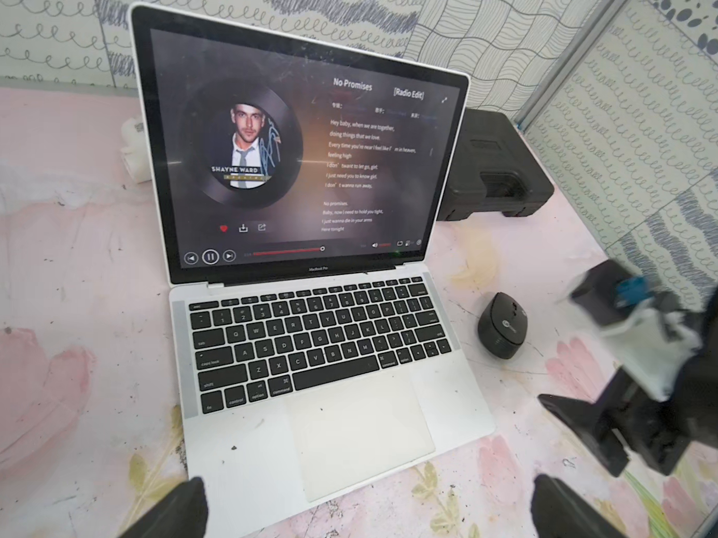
With 16 cm more along my pointing direction, would I still be short of the laptop located at (319, 334)?
Answer: Yep
hmm, the laptop located at (319, 334)... left of my hand or right?
Answer: left
